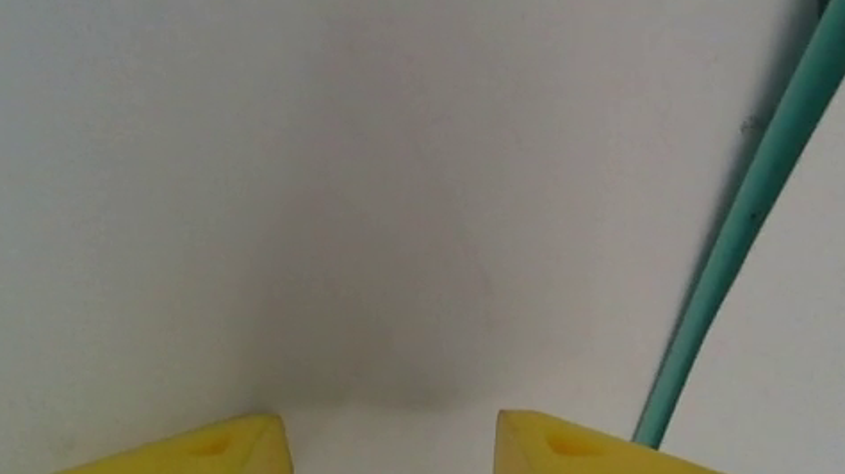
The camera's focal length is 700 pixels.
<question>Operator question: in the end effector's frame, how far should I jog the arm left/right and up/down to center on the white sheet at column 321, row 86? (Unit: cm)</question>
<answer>left by 0.8 / up by 4.7</answer>
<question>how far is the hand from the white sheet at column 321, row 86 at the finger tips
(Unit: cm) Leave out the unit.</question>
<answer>4.8</answer>
